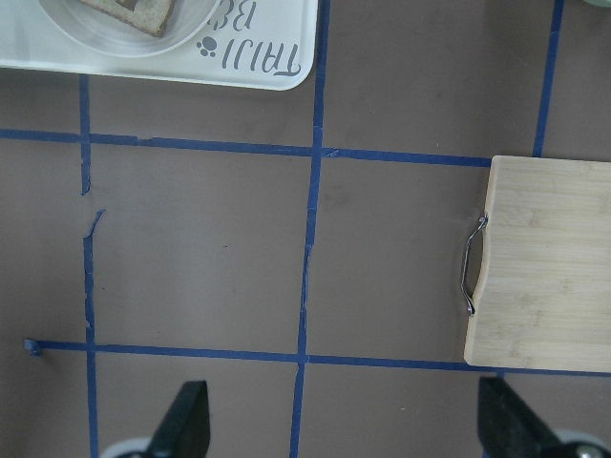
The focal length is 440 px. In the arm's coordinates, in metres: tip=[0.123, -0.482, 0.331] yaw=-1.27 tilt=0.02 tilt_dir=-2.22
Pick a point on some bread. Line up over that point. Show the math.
Bread: at (151, 21)
Where the gripper would land: (315, 242)
Gap right in the image ≈ -0.154 m
Gap up in the image ≈ 0.226 m
Image right, in the arm's axes = (cos(yaw), sin(yaw)) = (cos(-1.27), sin(-1.27)) = (0.296, -0.955)
Image up, in the arm's axes = (-sin(yaw), cos(yaw)) = (0.955, 0.296)
Move = gap right × image right + gap up × image up = -0.154 × (0.296, -0.955) + 0.226 × (0.955, 0.296) = (0.170, 0.214) m
New position = tip + move = (0.123, -0.482) + (0.170, 0.214) = (0.293, -0.268) m
Length of the move = √(0.170² + 0.214²) = 0.273 m
Already lined up (within 0.02 m)? 0.273 ≥ 0.02, so no
